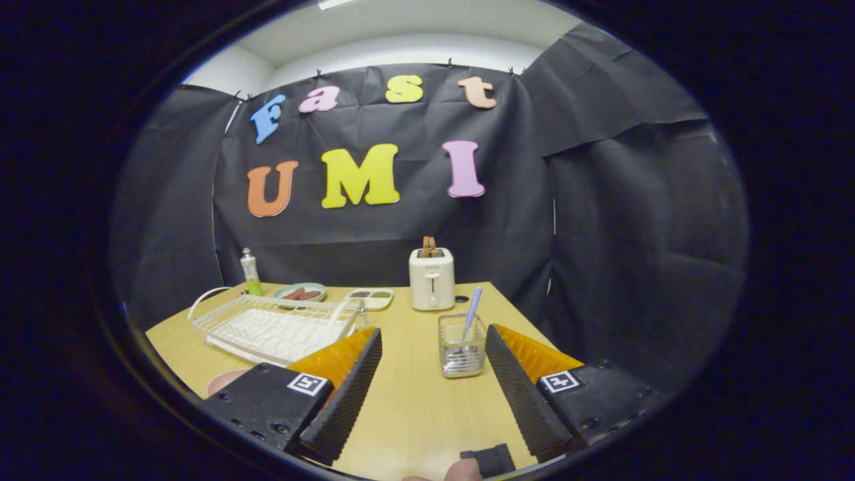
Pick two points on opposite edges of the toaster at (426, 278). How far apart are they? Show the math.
True size ≈ 11.7 cm
Edge pixels: (410, 280), (453, 277)
Size in the image = √((453 - 410)² + (280 - 277)²) = 43 px
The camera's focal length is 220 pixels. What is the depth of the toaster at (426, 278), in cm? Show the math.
Depth = focal length × true size / size in the image = 220 × 11.7 / 43 = 59.9 cm
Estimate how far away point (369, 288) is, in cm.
74.9
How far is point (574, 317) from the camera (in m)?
0.741
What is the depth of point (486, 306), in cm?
57.6
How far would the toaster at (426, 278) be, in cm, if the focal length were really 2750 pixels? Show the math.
Depth = focal length × true size / size in the image = 2750 × 11.7 / 43 = 748.3 cm
